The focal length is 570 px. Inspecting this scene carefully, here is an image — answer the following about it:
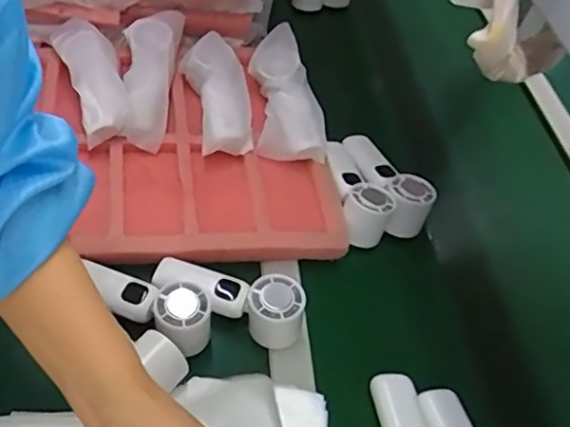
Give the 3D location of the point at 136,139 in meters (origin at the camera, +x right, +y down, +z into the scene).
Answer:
(-0.180, -0.090, 0.668)

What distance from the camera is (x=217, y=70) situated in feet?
2.31

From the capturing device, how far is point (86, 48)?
2.230 ft

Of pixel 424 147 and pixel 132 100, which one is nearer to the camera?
pixel 132 100

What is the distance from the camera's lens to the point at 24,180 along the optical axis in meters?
0.34

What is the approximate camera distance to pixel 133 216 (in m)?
0.62

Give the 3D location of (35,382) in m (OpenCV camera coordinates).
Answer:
(-0.227, 0.155, 0.496)

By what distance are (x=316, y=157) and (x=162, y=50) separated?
237 mm

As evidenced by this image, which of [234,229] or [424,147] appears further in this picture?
[424,147]

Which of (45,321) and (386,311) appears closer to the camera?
(45,321)

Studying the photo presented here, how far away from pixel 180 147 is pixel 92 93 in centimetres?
12.4

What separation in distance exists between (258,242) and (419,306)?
19.0 centimetres

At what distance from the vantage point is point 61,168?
0.36 metres

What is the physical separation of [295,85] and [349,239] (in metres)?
0.21

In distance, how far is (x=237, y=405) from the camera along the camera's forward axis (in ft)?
1.42

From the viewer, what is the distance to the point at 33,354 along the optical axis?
0.35 m

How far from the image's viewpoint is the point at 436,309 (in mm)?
657

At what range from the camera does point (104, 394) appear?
33.1 cm

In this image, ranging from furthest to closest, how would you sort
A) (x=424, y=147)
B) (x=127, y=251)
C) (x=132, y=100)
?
(x=424, y=147) → (x=132, y=100) → (x=127, y=251)

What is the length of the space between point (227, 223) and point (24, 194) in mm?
311

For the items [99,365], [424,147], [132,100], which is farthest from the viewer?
[424,147]

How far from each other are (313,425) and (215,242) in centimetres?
20.8

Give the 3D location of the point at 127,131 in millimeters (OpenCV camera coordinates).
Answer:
(-189, -98, 661)
